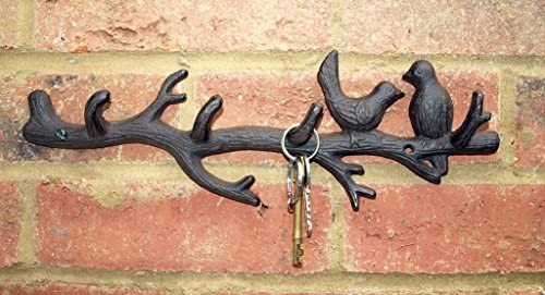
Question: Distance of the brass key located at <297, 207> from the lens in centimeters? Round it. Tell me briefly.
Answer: 89 cm or so.

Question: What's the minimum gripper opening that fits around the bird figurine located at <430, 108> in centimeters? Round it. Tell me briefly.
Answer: Somewhere near 3 cm.

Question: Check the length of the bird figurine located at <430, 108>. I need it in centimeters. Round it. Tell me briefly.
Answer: It comes to about 8 cm.

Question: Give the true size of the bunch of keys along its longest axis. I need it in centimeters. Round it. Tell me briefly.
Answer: Probably 10 cm.

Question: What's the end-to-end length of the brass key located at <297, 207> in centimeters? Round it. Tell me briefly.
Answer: It measures roughly 7 cm.

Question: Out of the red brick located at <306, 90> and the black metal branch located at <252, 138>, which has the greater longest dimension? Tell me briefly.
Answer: The black metal branch, in real size.

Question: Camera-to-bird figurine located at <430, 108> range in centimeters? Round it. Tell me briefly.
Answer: The bird figurine located at <430, 108> sits about 90 cm away.

